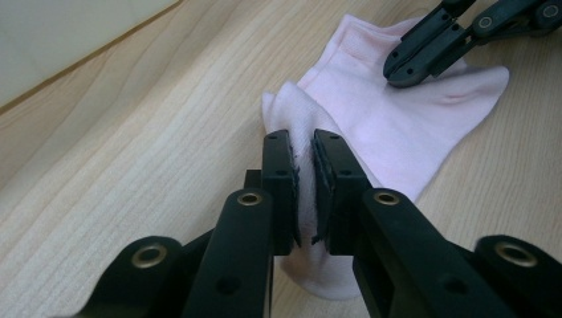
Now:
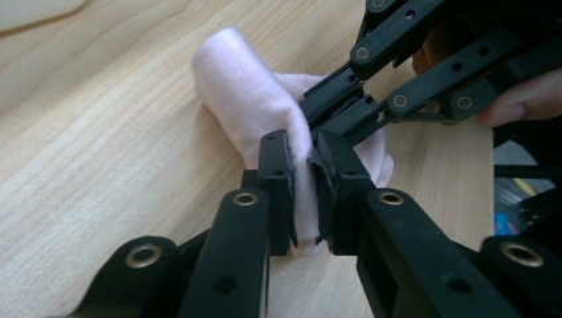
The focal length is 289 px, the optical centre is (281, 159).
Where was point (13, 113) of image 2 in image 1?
[157, 85]
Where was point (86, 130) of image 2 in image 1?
[205, 94]
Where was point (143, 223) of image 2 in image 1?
[255, 160]
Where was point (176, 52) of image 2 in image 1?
[261, 23]
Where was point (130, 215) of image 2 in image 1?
[245, 155]
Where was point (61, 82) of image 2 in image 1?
[182, 59]
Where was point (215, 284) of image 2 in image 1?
on the gripper
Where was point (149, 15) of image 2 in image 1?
out of view
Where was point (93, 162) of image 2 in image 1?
[214, 117]
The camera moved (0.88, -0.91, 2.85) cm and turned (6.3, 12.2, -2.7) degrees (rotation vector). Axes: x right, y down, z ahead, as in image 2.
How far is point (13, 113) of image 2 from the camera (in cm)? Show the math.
Match in image 1: (157, 85)
Lens distortion: small
With the camera's turn undone = (157, 85) rotated by (-6.3, -12.2, 2.7) degrees = (83, 103)
Shift in x = 83 - 13 = 70 px
Pixels from centre = 83 - 281 = -198 px
Depth = (focal length * move right - pixels from centre * move ahead) / shift = (289 * 0.88 - (-198) * 2.85) / 70 = (254.32 - (-564.3)) / 70 = 818.62 / 70 = 11.7 cm
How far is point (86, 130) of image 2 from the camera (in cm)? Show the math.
Match in image 1: (205, 94)
Lens distortion: small
With the camera's turn undone = (205, 94) rotated by (-6.3, -12.2, 2.7) degrees = (139, 118)
Shift in x = 139 - 86 = 53 px
Pixels from centre = 139 - 281 = -142 px
Depth = (focal length * move right - pixels from centre * move ahead) / shift = (289 * 0.88 - (-142) * 2.85) / 53 = (254.32 - (-404.7)) / 53 = 659.02 / 53 = 12.4 cm
